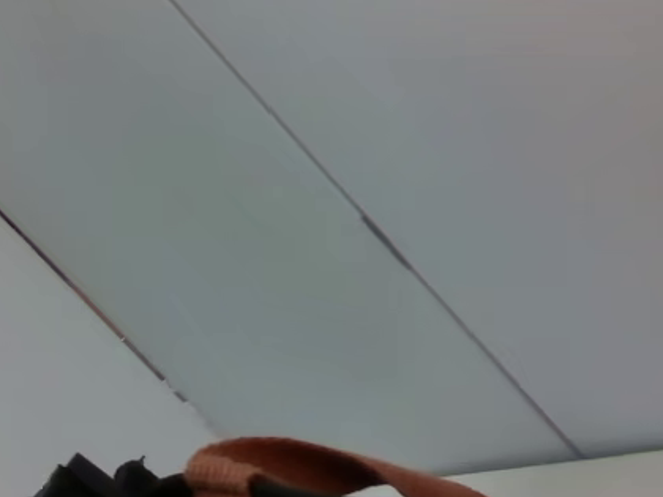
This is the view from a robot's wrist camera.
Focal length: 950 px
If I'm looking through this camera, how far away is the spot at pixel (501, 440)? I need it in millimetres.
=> ~699 millimetres.
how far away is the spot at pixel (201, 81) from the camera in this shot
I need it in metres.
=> ~0.616 metres.
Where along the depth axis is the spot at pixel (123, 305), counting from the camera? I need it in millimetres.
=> ~897 millimetres.
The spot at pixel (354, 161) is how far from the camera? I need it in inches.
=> ~23.0 inches.
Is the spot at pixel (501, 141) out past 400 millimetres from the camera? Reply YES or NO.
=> YES.
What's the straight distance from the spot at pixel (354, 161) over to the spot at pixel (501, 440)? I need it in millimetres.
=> ~249 millimetres.
